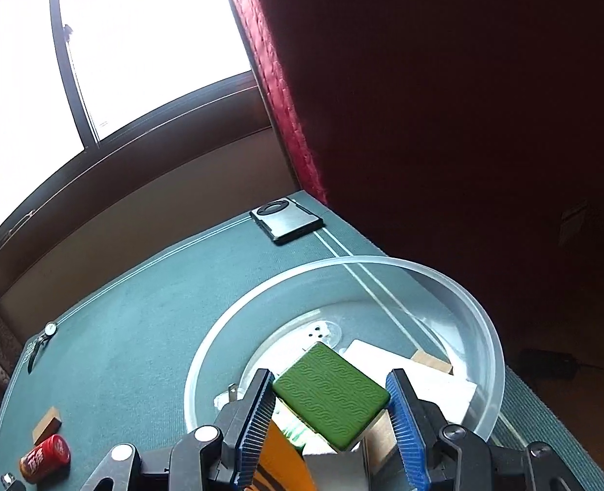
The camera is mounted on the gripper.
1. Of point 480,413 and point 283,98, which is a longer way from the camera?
point 283,98
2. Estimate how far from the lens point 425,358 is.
Close to 18.2 cm.
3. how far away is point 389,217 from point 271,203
Looks like 21.5 cm.
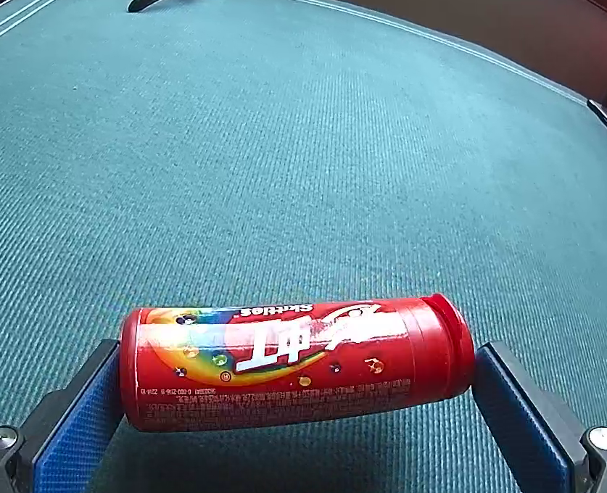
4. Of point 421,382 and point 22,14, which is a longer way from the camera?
point 22,14
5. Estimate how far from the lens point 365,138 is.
Close to 25.0 cm.
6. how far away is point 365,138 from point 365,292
Looks like 11.1 cm.
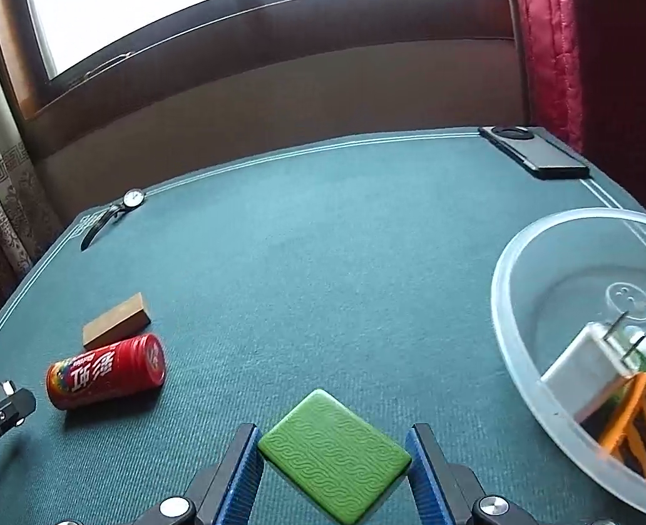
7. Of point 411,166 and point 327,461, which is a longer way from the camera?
point 411,166
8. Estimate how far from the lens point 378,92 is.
Close to 62.9 cm.
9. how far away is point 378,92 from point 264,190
Looks like 34.2 cm.
